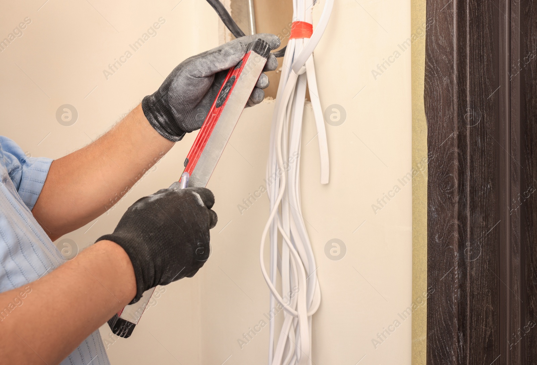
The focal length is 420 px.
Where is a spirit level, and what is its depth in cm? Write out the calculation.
Pixel: (206, 150)
Endpoints: (118, 335), (260, 41)
Size in pixels = sqrt((260 - 118)^2 + (335 - 41)^2) = 326 px
Actual size ≈ 38.5 cm
Distance from the camera = focal length * actual size / size in pixels = 420 * 38.5 / 326 = 49.6 cm
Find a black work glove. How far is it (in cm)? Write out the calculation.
Pixel: (201, 87)
Endpoints: (150, 122), (276, 36)
Size in pixels = sqrt((276 - 150)^2 + (122 - 36)^2) = 153 px
Actual size ≈ 20.3 cm
Distance from the camera = focal length * actual size / size in pixels = 420 * 20.3 / 153 = 55.7 cm
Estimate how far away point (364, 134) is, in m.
0.54
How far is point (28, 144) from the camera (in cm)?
65.9
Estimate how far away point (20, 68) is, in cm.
64.0
